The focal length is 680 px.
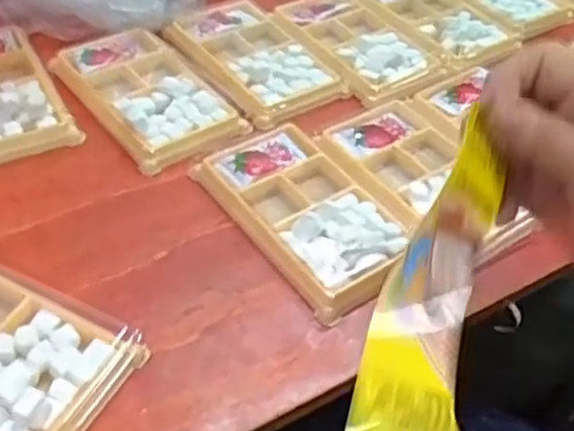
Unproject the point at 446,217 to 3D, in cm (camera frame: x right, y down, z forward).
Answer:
(6.4, 0.1, 27.5)

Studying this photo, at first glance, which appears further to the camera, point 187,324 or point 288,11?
point 288,11

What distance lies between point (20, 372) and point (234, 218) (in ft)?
0.47

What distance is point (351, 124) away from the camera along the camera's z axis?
0.45 meters

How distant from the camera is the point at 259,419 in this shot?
0.32 meters

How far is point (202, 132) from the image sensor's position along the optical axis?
1.423ft

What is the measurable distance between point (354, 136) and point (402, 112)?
4.6 cm

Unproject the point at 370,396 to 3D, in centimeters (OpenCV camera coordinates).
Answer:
(3.0, 6.4, 24.3)

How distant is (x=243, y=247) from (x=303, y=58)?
0.569ft

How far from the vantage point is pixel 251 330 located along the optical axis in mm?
348

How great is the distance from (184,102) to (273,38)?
11.1cm

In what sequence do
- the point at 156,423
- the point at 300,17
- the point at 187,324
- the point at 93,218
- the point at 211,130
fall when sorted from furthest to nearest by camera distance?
the point at 300,17, the point at 211,130, the point at 93,218, the point at 187,324, the point at 156,423

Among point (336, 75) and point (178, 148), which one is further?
point (336, 75)

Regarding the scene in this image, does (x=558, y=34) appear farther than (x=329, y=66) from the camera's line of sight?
Yes

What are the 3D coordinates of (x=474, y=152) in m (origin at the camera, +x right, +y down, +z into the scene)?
(0.077, -0.026, 0.278)

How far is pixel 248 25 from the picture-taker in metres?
0.52

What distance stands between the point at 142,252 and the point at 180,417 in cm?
10.5

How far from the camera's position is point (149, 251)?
0.38 meters

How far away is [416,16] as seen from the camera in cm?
56.3

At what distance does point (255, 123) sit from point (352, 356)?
0.19 metres

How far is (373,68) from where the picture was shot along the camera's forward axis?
495mm

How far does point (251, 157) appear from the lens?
41.9cm

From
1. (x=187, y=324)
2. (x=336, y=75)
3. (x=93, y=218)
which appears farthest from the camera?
(x=336, y=75)
